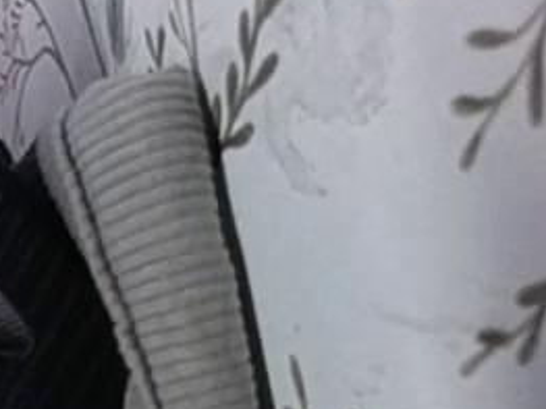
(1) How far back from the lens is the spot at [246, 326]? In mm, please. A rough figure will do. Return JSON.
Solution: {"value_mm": 84}
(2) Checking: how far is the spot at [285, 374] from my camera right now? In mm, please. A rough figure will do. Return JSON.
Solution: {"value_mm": 78}
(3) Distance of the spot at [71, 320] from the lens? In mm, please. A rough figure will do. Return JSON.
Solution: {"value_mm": 85}
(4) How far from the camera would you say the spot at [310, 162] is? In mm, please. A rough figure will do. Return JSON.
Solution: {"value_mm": 71}
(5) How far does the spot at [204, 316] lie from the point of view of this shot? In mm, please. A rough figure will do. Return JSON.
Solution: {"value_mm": 82}
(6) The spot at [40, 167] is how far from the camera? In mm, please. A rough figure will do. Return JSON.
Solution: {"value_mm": 91}
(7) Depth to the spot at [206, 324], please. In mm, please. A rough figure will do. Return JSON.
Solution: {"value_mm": 82}
